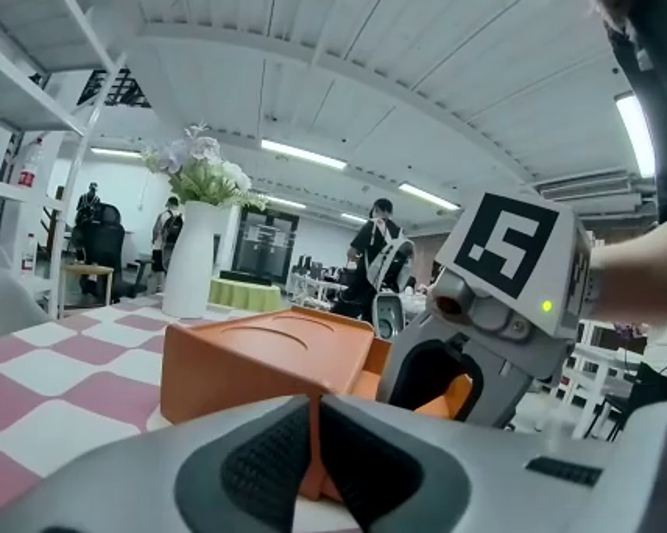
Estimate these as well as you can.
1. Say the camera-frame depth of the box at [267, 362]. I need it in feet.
0.4 ft
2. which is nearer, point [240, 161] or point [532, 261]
point [532, 261]
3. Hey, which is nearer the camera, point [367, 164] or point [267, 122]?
point [267, 122]
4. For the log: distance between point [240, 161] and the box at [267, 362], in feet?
15.4 ft
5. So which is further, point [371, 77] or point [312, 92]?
point [312, 92]
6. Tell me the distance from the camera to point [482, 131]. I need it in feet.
7.9 ft
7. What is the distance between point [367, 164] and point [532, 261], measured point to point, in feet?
13.9 ft
